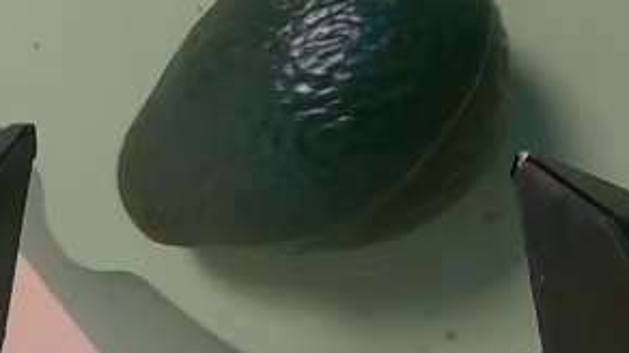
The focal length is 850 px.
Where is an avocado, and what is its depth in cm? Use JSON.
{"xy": [319, 93], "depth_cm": 13.6}
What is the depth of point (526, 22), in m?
0.178
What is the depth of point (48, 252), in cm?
23.9
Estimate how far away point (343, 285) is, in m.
0.196
